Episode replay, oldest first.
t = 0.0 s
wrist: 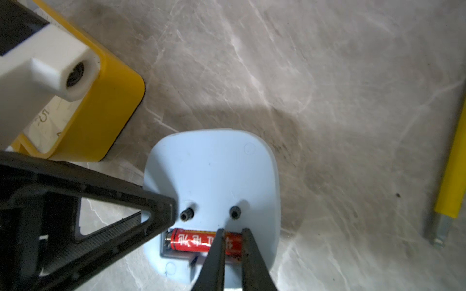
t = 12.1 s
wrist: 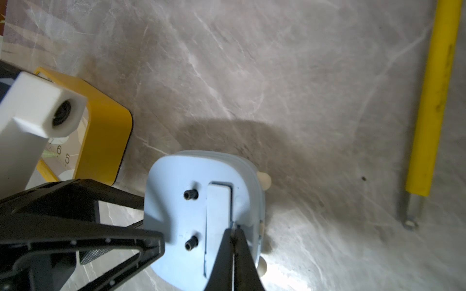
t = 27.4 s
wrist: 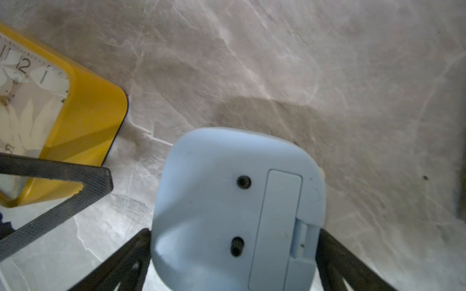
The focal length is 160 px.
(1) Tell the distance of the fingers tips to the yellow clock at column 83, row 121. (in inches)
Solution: 4.9 inches
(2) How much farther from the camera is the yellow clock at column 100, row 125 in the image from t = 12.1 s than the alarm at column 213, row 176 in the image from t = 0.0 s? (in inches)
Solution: 2.5 inches
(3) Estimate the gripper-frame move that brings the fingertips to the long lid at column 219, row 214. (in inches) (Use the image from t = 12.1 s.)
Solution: left by 0.3 inches; up by 0.3 inches; forward by 0.4 inches
